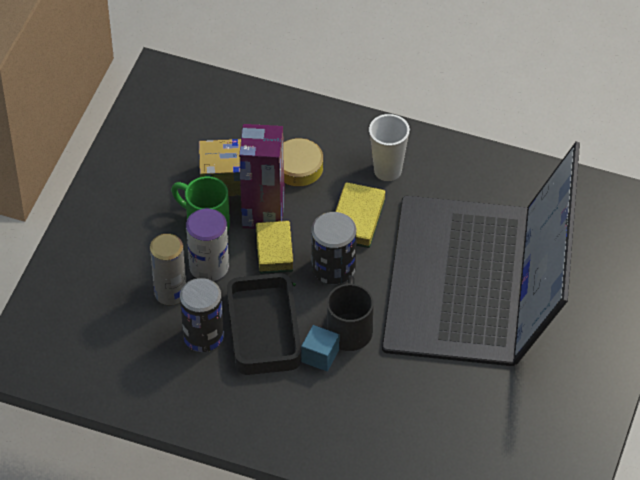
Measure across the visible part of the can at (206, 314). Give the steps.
True size ≈ 6.2 cm
Endpoints: (182, 316), (221, 313)
Size in pixels = √((221 - 182)² + (316 - 313)²) = 39 px
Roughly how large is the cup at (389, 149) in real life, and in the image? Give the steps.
True size ≈ 11.8 cm
Endpoints: (389, 114), (389, 180)
Size in pixels = 180 - 114 = 66 px
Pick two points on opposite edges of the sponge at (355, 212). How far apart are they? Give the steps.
True size ≈ 7.2 cm
Endpoints: (337, 207), (377, 220)
Size in pixels = √((377 - 337)² + (220 - 207)²) = 42 px
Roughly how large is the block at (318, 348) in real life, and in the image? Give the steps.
True size ≈ 6.0 cm
Endpoints: (313, 365), (326, 330)
Size in pixels = √((326 - 313)² + (365 - 330)²) = 37 px
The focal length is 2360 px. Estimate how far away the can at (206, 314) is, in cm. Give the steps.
Distance from the camera = focal length · true size / size in pixels = 2360 · 6.2 / 39 = 375.2 cm
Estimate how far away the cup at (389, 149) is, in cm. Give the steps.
Distance from the camera = focal length · true size / size in pixels = 2360 · 11.8 / 66 = 421.9 cm
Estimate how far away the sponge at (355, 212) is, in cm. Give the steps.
Distance from the camera = focal length · true size / size in pixels = 2360 · 7.2 / 42 = 404.6 cm
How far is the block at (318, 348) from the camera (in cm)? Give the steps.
Distance from the camera = focal length · true size / size in pixels = 2360 · 6.0 / 37 = 382.7 cm
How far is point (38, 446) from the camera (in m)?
4.821
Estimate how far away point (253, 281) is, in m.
3.907
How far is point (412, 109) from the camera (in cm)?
536.5
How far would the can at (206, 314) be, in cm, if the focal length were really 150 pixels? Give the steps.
Distance from the camera = focal length · true size / size in pixels = 150 · 6.2 / 39 = 23.8 cm
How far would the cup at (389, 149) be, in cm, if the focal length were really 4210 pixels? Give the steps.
Distance from the camera = focal length · true size / size in pixels = 4210 · 11.8 / 66 = 752.7 cm
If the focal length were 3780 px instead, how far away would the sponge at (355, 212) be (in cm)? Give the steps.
Distance from the camera = focal length · true size / size in pixels = 3780 · 7.2 / 42 = 648.0 cm
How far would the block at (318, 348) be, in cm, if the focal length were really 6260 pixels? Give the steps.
Distance from the camera = focal length · true size / size in pixels = 6260 · 6.0 / 37 = 1015.1 cm
